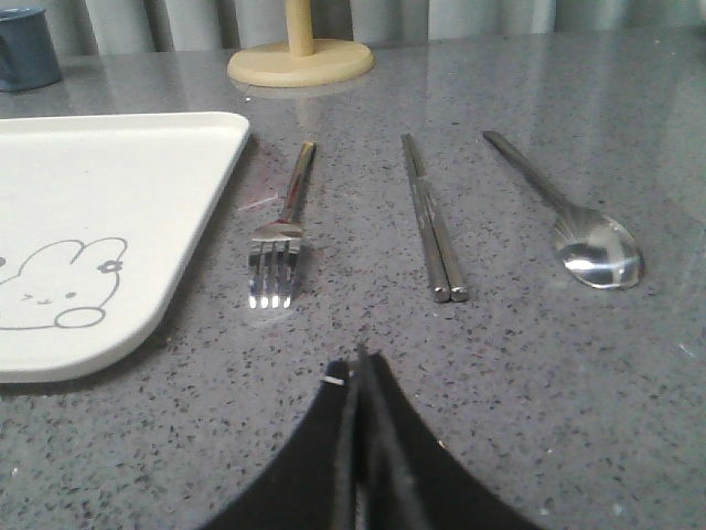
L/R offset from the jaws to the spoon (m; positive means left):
-0.112
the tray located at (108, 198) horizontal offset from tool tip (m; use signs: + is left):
0.147
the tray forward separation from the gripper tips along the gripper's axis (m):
0.216
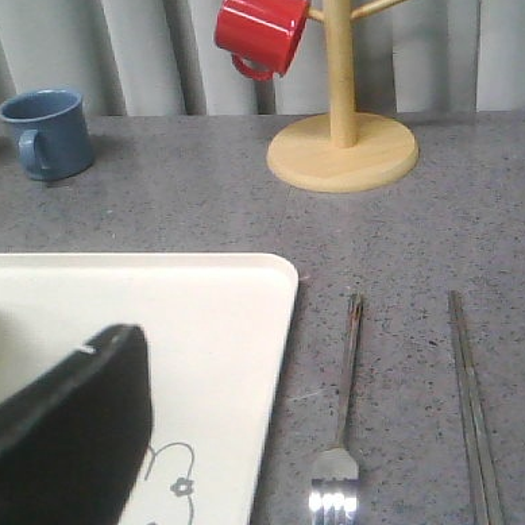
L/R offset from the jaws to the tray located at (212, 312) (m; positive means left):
0.106
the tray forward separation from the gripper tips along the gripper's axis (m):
0.306
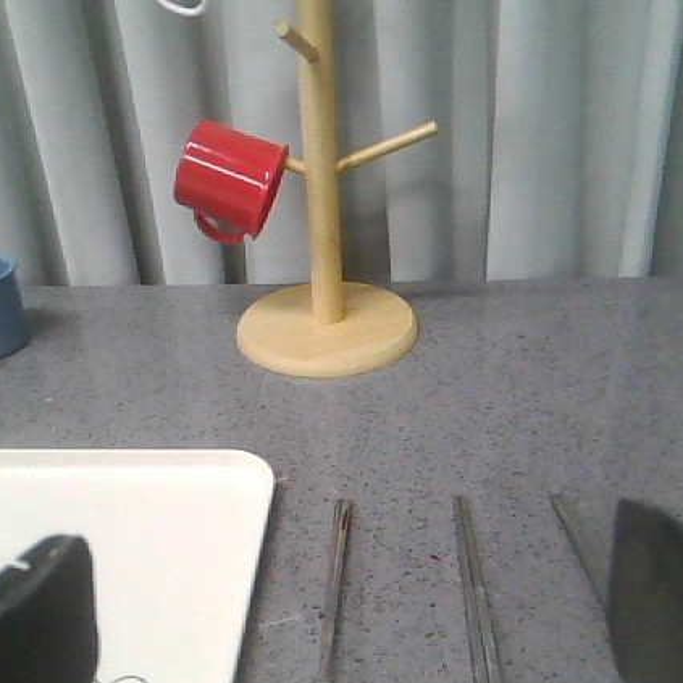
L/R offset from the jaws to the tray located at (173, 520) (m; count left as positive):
0.104
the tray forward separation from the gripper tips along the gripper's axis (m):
0.306
